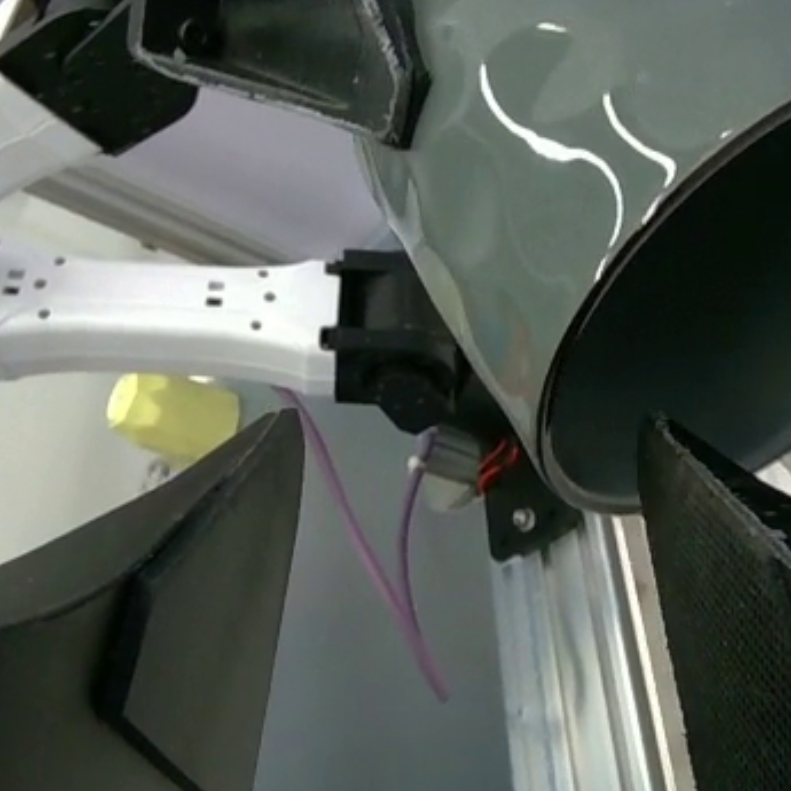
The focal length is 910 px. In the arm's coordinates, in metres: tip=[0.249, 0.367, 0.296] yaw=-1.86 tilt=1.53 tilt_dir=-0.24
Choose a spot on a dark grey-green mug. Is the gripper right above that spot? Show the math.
Dark grey-green mug: pixel (711, 120)
Spot straight below the gripper: (553, 440)
Gap right in the image ~ 0.060 m
Gap up in the image ~ 0.011 m
Image right, in the arm's axes = (cos(yaw), sin(yaw)) = (cos(-1.86), sin(-1.86)) = (-0.285, -0.958)
Image up, in the arm's axes = (-sin(yaw), cos(yaw)) = (0.958, -0.285)
Move = gap right * image right + gap up * image up = 0.060 * (-0.285, -0.958) + 0.011 * (0.958, -0.285) = (-0.007, -0.061) m
New position = tip + move = (0.249, 0.367) + (-0.007, -0.061) = (0.242, 0.306) m
Length of the move = sqrt((-0.007)**2 + (-0.061)**2) = 0.061 m
Lined up (within 0.02 m)? 0.061 >= 0.02, so no
